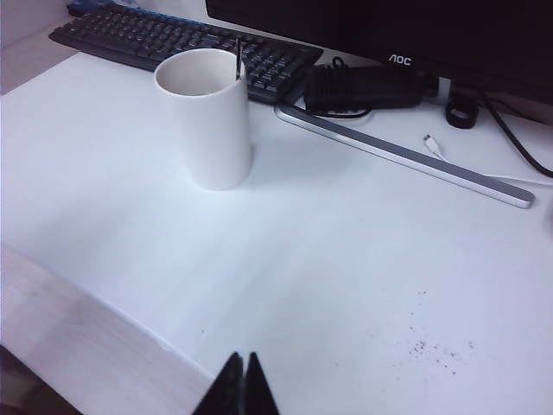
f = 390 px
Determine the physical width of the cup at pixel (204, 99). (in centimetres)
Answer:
7.2 centimetres
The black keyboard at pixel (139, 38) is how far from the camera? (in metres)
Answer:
0.615 metres
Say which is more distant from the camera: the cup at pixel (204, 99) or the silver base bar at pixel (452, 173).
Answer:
the silver base bar
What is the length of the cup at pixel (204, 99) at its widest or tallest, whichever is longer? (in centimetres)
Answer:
14.1 centimetres
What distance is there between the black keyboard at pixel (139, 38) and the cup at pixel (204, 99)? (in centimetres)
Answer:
35.8 centimetres
